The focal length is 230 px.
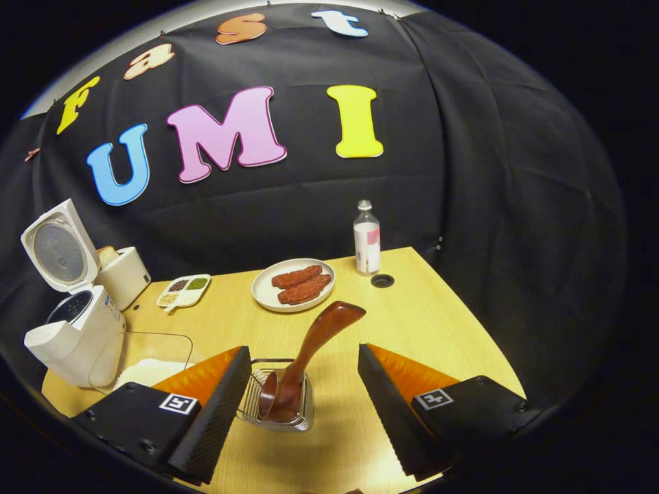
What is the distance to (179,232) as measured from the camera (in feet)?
2.13

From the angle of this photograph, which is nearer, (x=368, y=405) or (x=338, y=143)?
(x=368, y=405)

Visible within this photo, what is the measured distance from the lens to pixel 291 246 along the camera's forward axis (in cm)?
75.8

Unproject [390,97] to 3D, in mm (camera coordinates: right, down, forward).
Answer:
(240, -605, 600)

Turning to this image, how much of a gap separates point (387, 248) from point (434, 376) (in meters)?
0.77

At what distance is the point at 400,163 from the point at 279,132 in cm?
42.7

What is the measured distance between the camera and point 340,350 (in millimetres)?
332

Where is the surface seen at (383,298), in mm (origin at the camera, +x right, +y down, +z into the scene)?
(117, 124, 453)

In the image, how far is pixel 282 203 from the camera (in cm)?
69.1

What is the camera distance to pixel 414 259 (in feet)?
1.93

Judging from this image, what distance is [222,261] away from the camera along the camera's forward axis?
726 mm

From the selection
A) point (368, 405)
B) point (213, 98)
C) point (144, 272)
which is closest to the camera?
point (368, 405)

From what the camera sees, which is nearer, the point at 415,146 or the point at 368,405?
the point at 368,405

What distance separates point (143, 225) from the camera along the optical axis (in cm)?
60.1

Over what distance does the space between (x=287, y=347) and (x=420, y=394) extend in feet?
1.07

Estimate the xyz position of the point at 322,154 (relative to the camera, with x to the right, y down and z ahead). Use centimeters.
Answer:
(-1.6, -33.7, 65.1)

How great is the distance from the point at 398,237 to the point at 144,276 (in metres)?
0.96

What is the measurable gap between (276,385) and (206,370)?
0.14 m

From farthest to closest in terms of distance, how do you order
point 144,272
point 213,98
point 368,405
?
point 144,272 → point 213,98 → point 368,405

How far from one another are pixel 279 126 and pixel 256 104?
12.0 centimetres

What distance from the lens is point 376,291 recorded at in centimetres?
48.3

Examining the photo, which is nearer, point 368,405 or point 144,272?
point 368,405

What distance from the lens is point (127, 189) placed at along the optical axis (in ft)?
1.69
